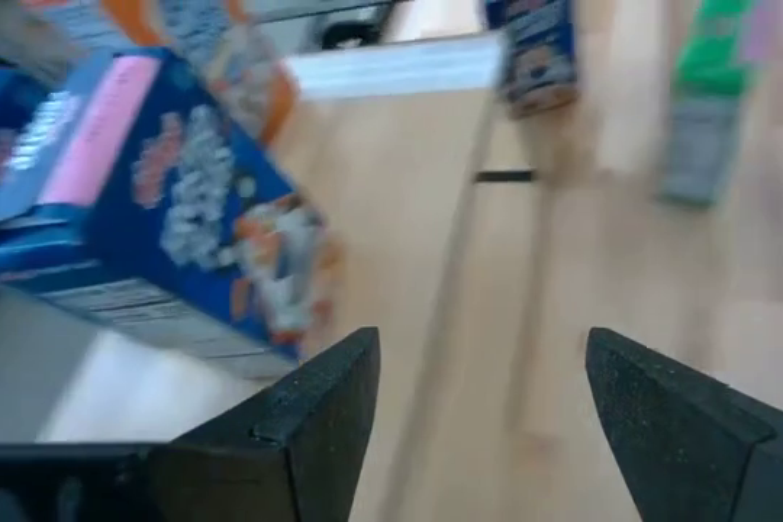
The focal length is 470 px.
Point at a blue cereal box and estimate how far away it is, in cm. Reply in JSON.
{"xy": [150, 225], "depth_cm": 13.2}
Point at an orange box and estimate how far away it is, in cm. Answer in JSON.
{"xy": [200, 28], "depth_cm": 24.5}
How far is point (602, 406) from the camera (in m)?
0.10
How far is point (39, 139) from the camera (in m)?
0.13
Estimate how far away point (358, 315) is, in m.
0.22
